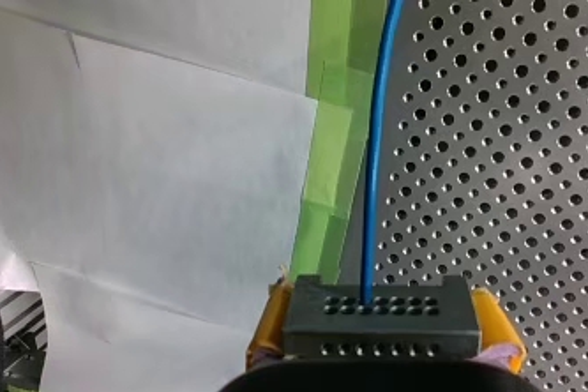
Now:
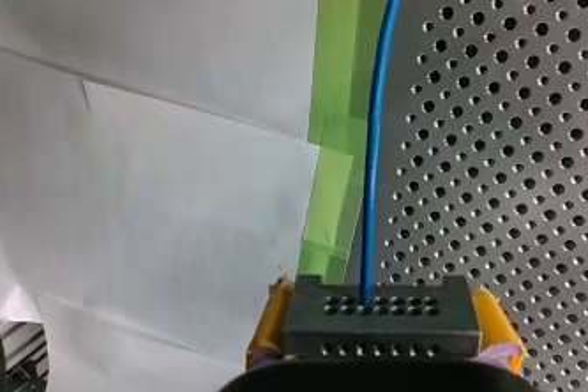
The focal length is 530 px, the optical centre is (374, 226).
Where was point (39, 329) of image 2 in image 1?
[37, 298]
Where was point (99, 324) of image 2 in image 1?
[97, 291]
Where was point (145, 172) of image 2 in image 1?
[139, 132]
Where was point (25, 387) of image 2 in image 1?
[24, 358]
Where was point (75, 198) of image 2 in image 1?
[67, 161]
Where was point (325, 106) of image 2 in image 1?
[323, 58]
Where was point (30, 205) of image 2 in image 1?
[23, 170]
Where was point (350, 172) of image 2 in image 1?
[350, 127]
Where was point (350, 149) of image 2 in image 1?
[349, 102]
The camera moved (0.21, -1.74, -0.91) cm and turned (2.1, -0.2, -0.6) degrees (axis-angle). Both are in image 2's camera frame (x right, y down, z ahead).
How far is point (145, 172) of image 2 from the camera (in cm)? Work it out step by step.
Same point in image 1: (139, 132)
Lens distortion: small
Without the rotation = (139, 132) rotated by (-2.1, 0.2, 0.6) degrees = (143, 150)
Parallax in y = 150 − 172 = -22 px
Pixels from centre = 150 − 226 = -76 px
Depth = (focal length × move down − pixels from centre × move ahead) ÷ parallax = (530 × (-1.74) − (-76) × (-0.91)) ÷ (-22) = (-922.2 − 69.16) ÷ (-22) = -991.36 ÷ (-22) = 45.1 cm
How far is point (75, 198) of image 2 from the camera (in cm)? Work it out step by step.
Same point in image 1: (67, 161)
Lens distortion: small
Without the rotation = (67, 161) rotated by (-2.1, 0.2, 0.6) degrees = (71, 178)
Parallax in y = 178 − 198 = -20 px
Pixels from centre = 178 − 226 = -48 px
Depth = (focal length × move down − pixels from centre × move ahead) ÷ parallax = (530 × (-1.74) − (-48) × (-0.91)) ÷ (-20) = (-922.2 − 43.68) ÷ (-20) = -965.88 ÷ (-20) = 48.3 cm
